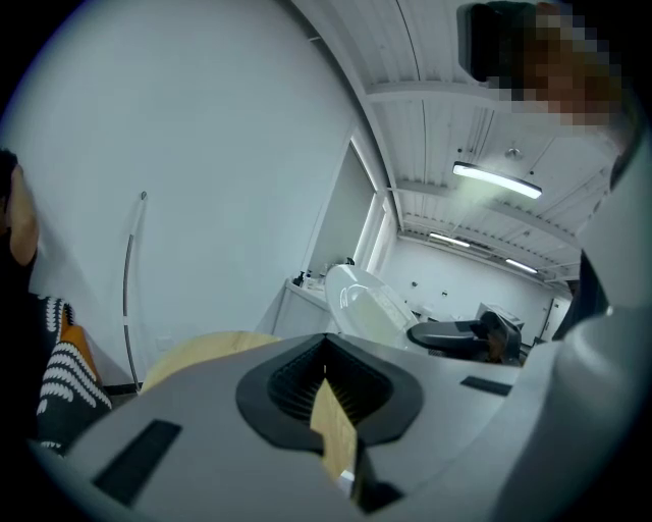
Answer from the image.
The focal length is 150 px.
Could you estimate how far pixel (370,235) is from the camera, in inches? 109.1
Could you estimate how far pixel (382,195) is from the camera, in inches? 107.0
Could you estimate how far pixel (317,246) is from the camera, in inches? 65.6
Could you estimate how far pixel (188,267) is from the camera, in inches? 24.1
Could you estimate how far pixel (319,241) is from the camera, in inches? 65.7
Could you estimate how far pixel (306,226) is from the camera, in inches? 49.2
